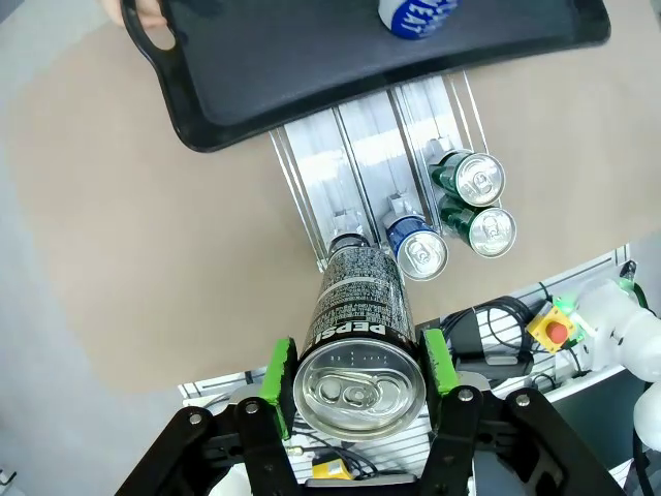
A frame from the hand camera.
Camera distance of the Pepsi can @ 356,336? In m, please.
0.129
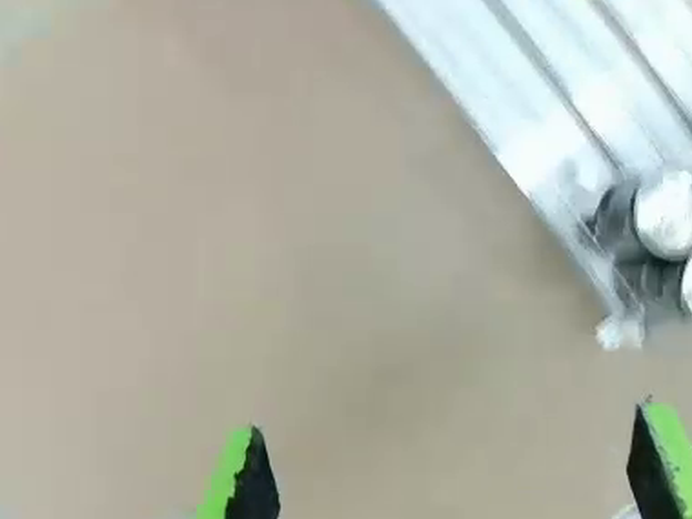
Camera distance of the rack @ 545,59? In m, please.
0.468
